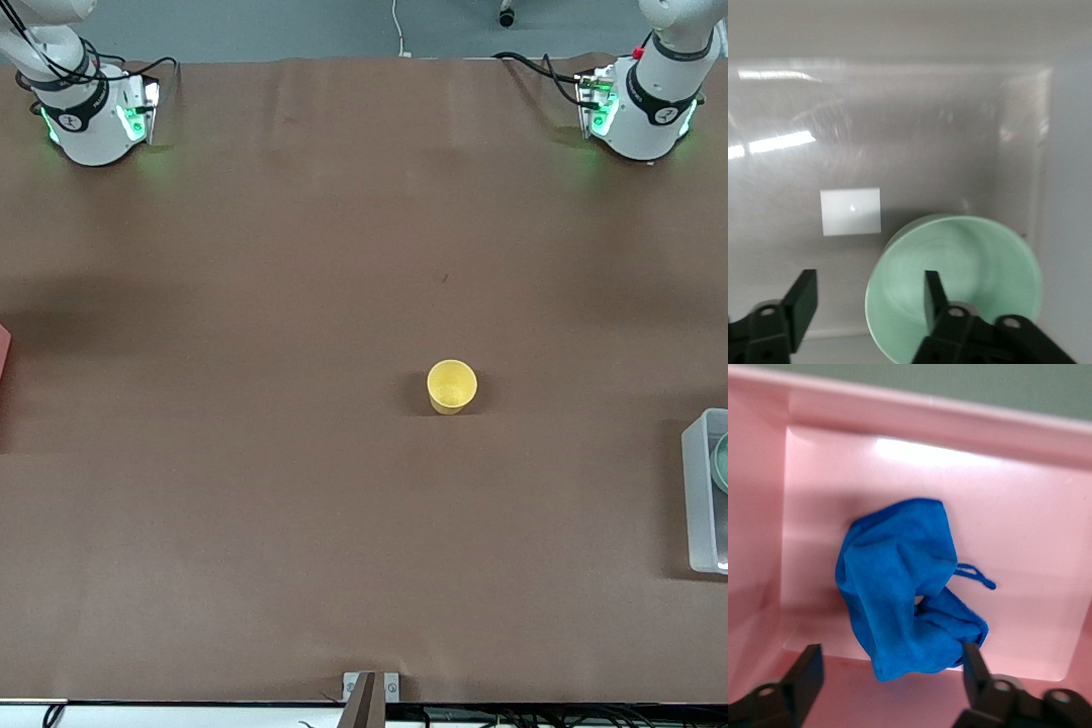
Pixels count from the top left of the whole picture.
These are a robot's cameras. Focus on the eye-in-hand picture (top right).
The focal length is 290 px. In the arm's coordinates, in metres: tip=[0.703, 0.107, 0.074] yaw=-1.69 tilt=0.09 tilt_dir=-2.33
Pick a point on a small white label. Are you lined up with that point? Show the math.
Small white label: at (850, 212)
Going straight down, the gripper lands at: (868, 249)
Offset right in the picture ≈ -0.014 m
Offset up in the picture ≈ 0.032 m
Picture right, in the arm's axes = (cos(yaw), sin(yaw)) = (cos(-1.69), sin(-1.69)) = (-0.119, -0.993)
Picture up, in the arm's axes = (-sin(yaw), cos(yaw)) = (0.993, -0.119)
Move = offset right · picture right + offset up · picture up = -0.014 · (-0.119, -0.993) + 0.032 · (0.993, -0.119) = (0.033, 0.010) m
Target = tip + move = (0.703, 0.107) + (0.033, 0.010) = (0.736, 0.117) m
Length of the move = √(0.033² + 0.010²) = 0.034 m
Lined up (within 0.02 m)? 0.034 ≥ 0.02, so no
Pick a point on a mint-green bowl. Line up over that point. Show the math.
Mint-green bowl: at (961, 274)
Going straight down, the gripper lands at: (868, 249)
Offset right in the picture ≈ 0.077 m
Offset up in the picture ≈ -0.026 m
Picture right, in the arm's axes = (cos(yaw), sin(yaw)) = (cos(-1.69), sin(-1.69)) = (-0.119, -0.993)
Picture up, in the arm's axes = (-sin(yaw), cos(yaw)) = (0.993, -0.119)
Move = offset right · picture right + offset up · picture up = 0.077 · (-0.119, -0.993) + (-0.026) · (0.993, -0.119) = (-0.035, -0.073) m
Target = tip + move = (0.703, 0.107) + (-0.035, -0.073) = (0.668, 0.034) m
Length of the move = √((-0.035)² + (-0.073)²) = 0.081 m
Lined up already (within 0.02 m)? 0.081 ≥ 0.02, so no
